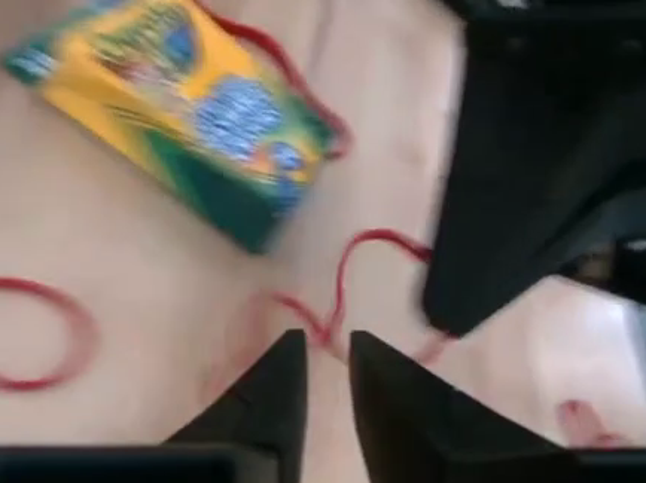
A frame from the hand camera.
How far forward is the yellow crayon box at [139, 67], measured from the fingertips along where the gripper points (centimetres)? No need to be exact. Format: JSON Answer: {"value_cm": 9}
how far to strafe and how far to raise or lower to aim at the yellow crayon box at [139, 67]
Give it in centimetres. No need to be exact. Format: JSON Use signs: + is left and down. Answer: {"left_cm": 6, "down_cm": -7}
